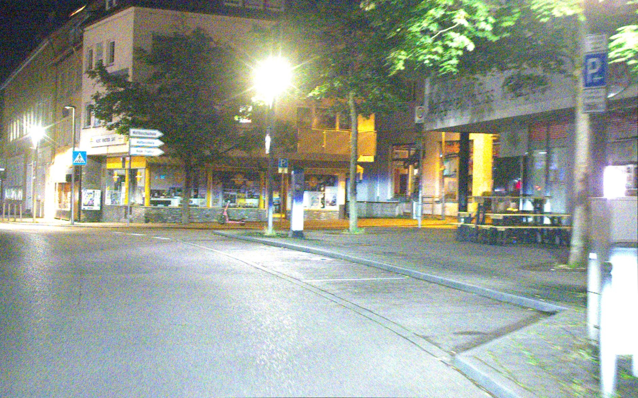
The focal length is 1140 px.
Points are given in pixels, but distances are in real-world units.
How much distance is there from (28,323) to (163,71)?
130 ft

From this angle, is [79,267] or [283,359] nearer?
[283,359]

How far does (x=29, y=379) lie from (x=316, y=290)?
786 cm

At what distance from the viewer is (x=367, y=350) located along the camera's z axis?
10556mm

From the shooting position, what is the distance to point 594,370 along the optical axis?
8.98m

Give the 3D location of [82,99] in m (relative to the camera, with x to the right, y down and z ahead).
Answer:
(-12.75, -5.15, 61.92)

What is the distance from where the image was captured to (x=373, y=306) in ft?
47.3

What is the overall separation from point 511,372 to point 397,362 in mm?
1434

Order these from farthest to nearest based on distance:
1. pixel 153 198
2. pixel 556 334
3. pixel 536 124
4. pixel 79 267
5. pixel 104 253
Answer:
pixel 153 198, pixel 536 124, pixel 104 253, pixel 79 267, pixel 556 334

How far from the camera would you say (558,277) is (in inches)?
699

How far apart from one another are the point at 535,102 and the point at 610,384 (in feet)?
68.9

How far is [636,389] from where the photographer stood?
26.4ft

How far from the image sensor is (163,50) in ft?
169

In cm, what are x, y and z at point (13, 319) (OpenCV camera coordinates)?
(-344, 140, 1292)

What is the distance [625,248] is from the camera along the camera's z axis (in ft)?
30.6

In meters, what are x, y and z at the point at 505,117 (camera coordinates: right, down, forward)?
(4.91, -2.00, 29.68)

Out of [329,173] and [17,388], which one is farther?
[329,173]

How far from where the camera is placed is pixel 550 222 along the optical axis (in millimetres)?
27919

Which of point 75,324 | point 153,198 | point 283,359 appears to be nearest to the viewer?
point 283,359

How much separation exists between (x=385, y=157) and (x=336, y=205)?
10.8 m

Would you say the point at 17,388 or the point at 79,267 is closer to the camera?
the point at 17,388

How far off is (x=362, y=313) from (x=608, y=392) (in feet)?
20.0

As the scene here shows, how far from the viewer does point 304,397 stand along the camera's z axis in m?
8.23
